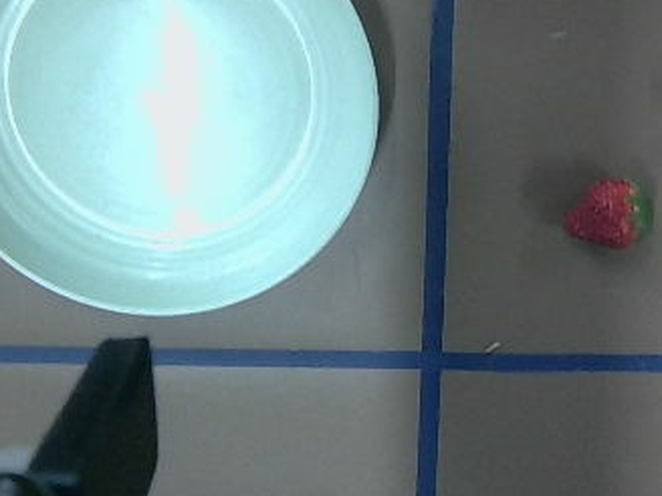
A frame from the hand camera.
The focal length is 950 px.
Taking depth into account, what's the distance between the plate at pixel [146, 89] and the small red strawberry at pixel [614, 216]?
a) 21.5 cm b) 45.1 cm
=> a) 21.5 cm
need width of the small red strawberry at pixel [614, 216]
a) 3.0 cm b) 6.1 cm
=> a) 3.0 cm
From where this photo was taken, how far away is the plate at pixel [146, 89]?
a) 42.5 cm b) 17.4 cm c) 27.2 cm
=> a) 42.5 cm
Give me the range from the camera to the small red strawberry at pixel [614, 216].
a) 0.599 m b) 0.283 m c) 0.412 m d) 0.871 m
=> c) 0.412 m
